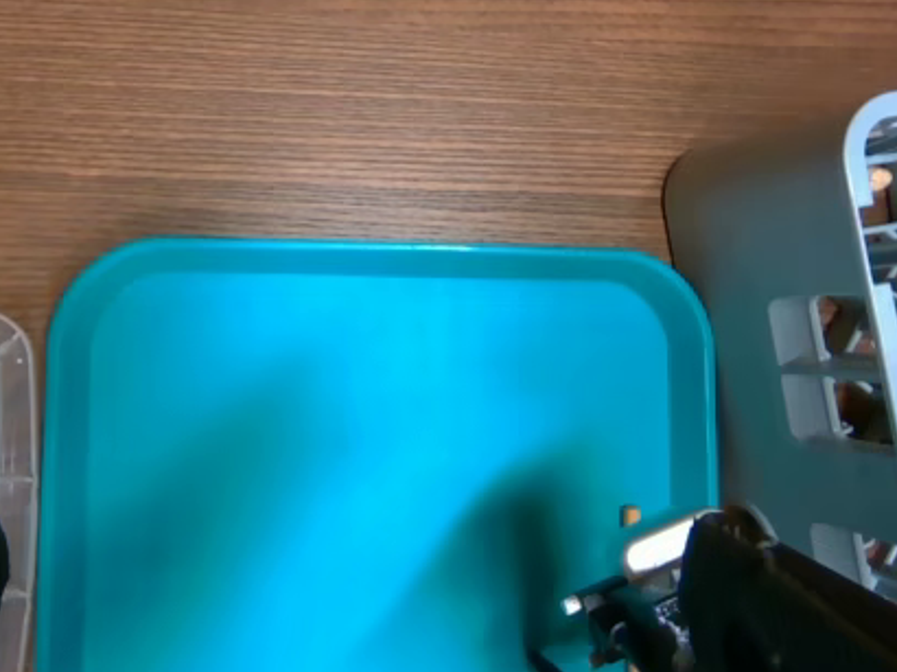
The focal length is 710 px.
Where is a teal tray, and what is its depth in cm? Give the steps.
Pixel: (366, 421)
Edge pixels: (44, 459), (714, 459)
Size in the image = 714 - 44 = 670 px
True size ≈ 29.9 cm
Depth = focal length * true size / size in the image = 710 * 29.9 / 670 = 31.7 cm
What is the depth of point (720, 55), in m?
0.369
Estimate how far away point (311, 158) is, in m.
0.329
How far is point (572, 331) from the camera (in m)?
0.341
